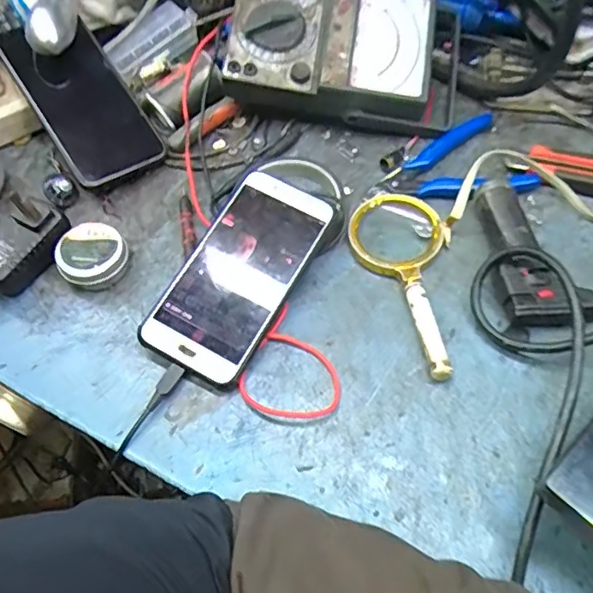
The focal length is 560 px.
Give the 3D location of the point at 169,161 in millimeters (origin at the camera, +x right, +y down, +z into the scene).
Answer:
(-107, -114, 479)

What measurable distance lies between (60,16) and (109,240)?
0.192 meters

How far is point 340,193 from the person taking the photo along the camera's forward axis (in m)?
0.439

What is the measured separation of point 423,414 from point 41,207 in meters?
0.310

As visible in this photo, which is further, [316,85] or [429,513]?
[316,85]

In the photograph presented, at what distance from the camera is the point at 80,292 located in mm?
424

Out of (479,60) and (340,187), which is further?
(479,60)

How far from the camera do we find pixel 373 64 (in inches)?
17.87

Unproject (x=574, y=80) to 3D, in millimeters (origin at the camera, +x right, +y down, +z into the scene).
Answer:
(242, -187, 492)

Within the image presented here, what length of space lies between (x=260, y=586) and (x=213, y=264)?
22.0cm

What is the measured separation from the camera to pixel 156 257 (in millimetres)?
434

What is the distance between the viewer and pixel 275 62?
455mm

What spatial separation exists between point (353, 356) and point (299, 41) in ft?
0.859

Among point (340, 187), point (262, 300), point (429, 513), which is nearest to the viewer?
point (429, 513)

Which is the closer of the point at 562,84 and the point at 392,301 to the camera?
the point at 392,301

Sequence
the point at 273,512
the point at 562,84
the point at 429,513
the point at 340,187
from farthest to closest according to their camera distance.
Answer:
the point at 562,84, the point at 340,187, the point at 429,513, the point at 273,512

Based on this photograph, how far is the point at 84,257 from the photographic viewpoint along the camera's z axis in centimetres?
40.8

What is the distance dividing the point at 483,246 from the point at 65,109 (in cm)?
36.1

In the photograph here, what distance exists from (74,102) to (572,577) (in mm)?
501

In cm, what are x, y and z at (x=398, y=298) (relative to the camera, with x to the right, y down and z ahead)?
(7.3, 0.1, 40.3)

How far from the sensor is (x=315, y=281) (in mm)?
414

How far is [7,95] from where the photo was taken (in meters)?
0.468

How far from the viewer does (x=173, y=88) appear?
49.0cm
